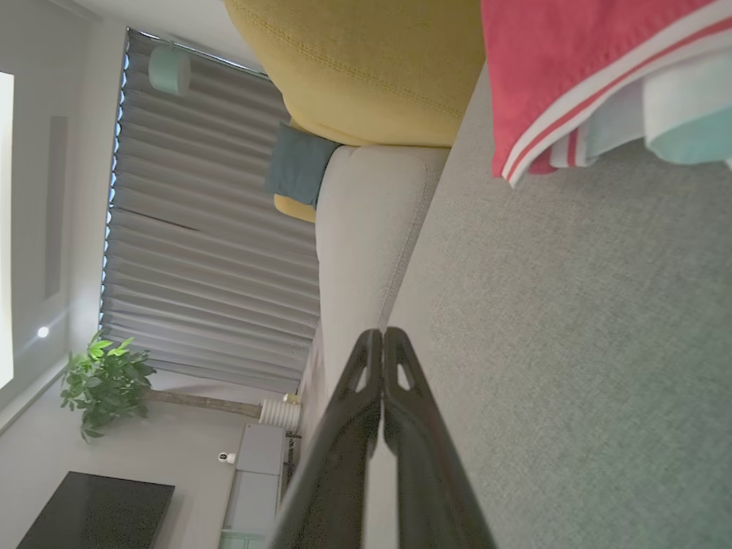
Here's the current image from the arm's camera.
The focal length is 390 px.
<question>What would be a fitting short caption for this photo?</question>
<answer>Sideways view of a living room from a sofa</answer>
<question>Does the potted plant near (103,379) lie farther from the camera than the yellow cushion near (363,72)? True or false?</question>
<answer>True</answer>
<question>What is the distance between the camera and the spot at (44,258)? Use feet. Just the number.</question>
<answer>11.0</answer>
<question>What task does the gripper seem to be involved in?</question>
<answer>Handling fabric items on a sofa</answer>
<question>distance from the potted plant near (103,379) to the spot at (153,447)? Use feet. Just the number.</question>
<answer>2.2</answer>
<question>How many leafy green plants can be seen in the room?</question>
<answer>There is one leafy green plant.</answer>
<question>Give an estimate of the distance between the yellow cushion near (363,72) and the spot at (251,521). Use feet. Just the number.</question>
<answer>8.9</answer>
